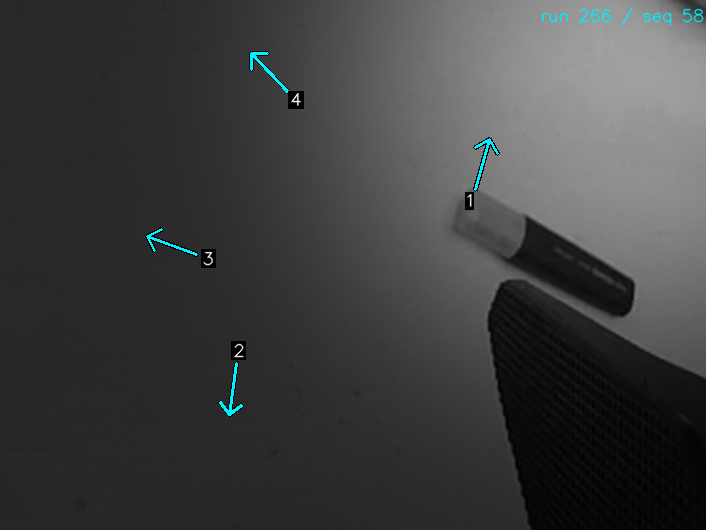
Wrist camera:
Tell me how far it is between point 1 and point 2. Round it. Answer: approx. 22 centimetres
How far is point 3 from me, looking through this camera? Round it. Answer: approx. 43 centimetres
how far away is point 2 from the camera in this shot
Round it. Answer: approx. 42 centimetres
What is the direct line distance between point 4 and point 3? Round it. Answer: approx. 12 centimetres
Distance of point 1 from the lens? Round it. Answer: approx. 54 centimetres
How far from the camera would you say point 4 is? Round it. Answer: approx. 50 centimetres
